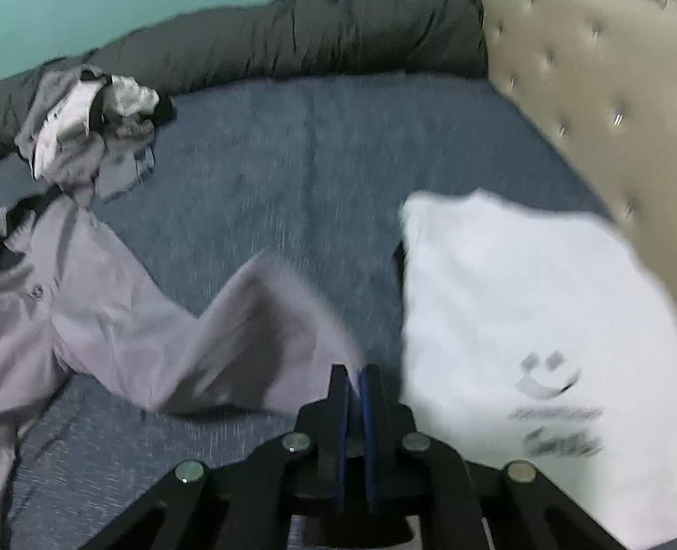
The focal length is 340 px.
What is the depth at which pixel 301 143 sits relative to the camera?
529 millimetres

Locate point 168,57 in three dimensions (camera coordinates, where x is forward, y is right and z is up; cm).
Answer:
(62.9, -41.7, 53.2)

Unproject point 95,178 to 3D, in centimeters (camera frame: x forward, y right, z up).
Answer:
(48.8, -44.3, 18.0)

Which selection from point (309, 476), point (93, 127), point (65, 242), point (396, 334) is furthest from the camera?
point (93, 127)

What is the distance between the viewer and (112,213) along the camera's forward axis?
451 mm

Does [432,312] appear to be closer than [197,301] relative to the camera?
Yes

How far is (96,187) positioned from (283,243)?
40.4 cm

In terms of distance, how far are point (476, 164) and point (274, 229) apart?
0.308 m

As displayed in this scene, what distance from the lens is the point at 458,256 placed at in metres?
0.259

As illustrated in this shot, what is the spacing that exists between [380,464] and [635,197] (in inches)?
18.77

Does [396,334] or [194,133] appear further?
[194,133]

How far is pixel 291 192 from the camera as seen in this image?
454 millimetres

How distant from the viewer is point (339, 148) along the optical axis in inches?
20.17

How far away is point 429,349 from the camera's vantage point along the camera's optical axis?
0.207 m

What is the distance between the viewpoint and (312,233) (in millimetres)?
406

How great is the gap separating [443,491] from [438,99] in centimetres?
68.5

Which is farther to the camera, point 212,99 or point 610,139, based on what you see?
point 212,99

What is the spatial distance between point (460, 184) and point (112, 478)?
1.775ft

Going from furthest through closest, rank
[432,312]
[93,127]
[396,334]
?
[93,127], [396,334], [432,312]

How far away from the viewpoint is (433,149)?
493 mm

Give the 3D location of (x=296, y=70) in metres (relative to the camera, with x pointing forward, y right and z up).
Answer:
(0.671, -0.098, 0.465)

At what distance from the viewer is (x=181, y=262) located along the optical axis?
388 millimetres

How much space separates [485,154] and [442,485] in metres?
0.522
